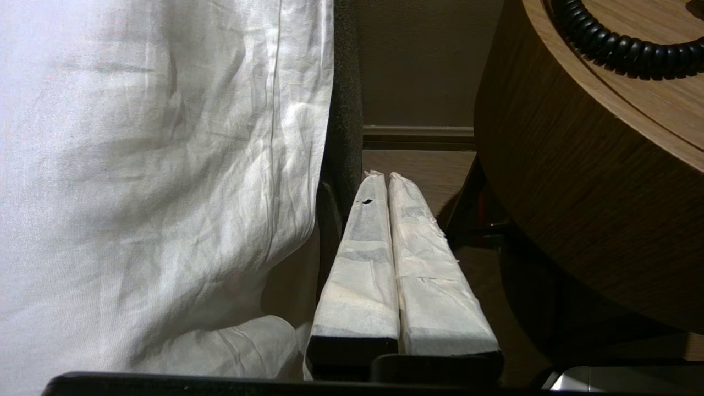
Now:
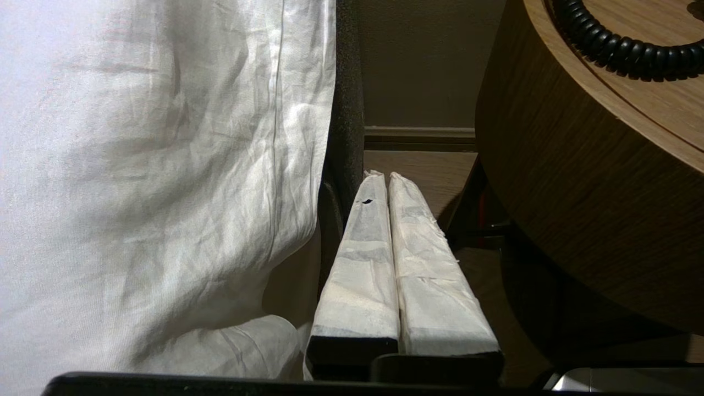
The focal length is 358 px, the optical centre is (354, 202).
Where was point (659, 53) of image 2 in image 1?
[657, 51]
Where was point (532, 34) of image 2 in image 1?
[530, 33]
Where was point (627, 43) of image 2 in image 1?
[625, 41]
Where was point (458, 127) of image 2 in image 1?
[457, 126]
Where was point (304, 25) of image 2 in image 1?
[302, 23]
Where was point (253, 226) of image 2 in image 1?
[251, 227]
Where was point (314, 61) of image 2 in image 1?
[312, 60]
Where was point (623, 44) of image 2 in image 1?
[622, 42]
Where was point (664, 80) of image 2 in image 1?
[663, 79]
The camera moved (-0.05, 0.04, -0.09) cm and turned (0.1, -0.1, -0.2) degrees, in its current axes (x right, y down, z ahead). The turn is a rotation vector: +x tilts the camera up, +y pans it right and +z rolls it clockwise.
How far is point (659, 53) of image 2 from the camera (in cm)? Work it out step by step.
Match in image 1: (657, 51)
Lens distortion: small
Corrected for the turn = (657, 51) rotated by (-0.1, 0.1, 0.2) degrees = (658, 53)
Parallax in x = 658 - 659 = -1 px, too small to triangulate
Depth by eye ≈ 20.5 cm
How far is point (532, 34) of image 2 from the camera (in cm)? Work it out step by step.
Match in image 1: (530, 33)
Lens distortion: small
Corrected for the turn = (530, 33) rotated by (-0.1, 0.1, 0.2) degrees = (531, 34)
Parallax in x = 531 - 532 = -1 px, too small to triangulate
Depth by eye ≈ 23.3 cm
